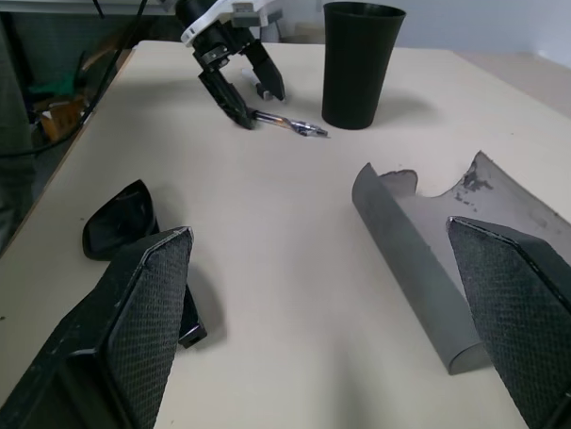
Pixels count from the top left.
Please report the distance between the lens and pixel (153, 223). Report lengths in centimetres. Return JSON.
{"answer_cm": 23.9}

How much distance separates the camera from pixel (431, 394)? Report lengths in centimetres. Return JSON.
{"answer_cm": 18.1}

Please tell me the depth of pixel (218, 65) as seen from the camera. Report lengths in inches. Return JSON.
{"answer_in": 15.0}

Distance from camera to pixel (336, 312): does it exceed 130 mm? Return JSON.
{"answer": true}

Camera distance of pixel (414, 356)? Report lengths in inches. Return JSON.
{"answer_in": 7.7}

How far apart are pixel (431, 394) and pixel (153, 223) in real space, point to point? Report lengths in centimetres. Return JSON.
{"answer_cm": 18.5}

